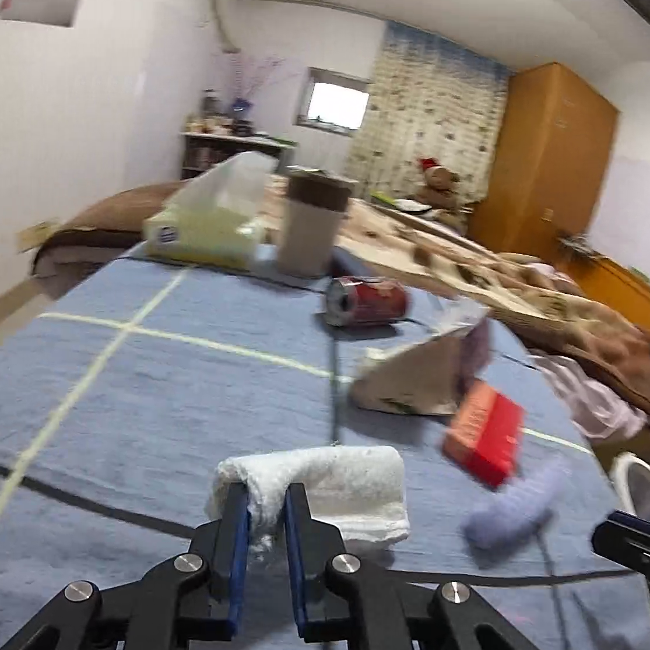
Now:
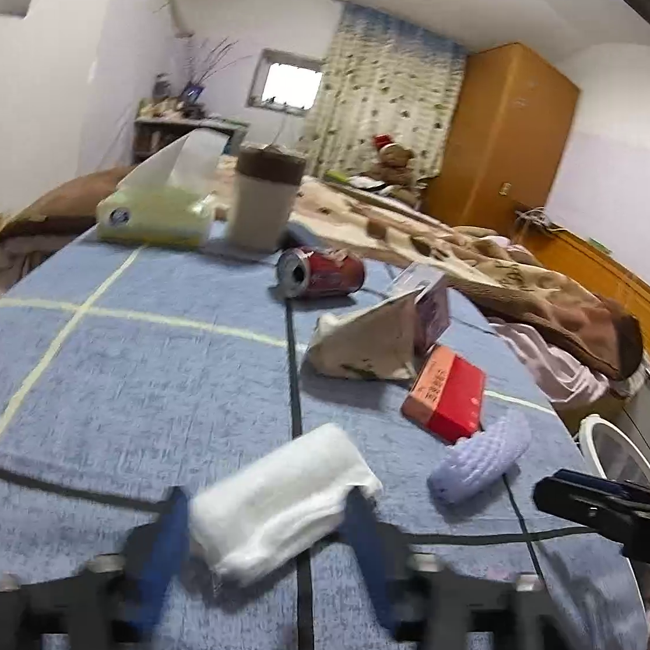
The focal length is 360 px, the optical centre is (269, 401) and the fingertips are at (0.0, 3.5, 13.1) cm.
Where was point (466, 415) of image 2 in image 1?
[503, 454]
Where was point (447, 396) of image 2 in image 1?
[485, 434]
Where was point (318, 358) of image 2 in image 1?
[361, 391]
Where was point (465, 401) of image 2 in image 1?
[502, 440]
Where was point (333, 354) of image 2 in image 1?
[375, 388]
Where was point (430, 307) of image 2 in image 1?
[472, 340]
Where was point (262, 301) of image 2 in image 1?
[308, 329]
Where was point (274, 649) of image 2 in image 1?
out of view
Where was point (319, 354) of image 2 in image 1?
[362, 387]
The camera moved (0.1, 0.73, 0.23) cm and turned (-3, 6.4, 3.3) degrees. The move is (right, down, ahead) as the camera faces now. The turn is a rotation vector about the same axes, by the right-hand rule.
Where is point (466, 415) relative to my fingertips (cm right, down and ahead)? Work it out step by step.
Match in image 1: (503, 454)
Lens distortion: too large to triangulate
Estimated depth ≈ 24.0 cm
Right of the camera ≈ 14.7 cm
Down from the camera ≈ 1.1 cm
From the fingertips = (right, down, depth) − fingertips = (14.7, 1.1, 24.0) − (0.0, 3.5, 13.1) = (14.7, -2.4, 10.9) cm
Between the fingers? no
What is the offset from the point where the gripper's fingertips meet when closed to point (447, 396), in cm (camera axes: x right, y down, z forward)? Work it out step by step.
Match in image 1: (485, 434)
Lens distortion: too large to triangulate
Estimated depth ≈ 25.2 cm
Right of the camera ≈ 13.6 cm
Down from the camera ≈ -0.3 cm
From the fingertips = (right, down, depth) − fingertips = (13.6, -0.3, 25.2) − (0.0, 3.5, 13.1) = (13.6, -3.8, 12.1) cm
Between the fingers? no
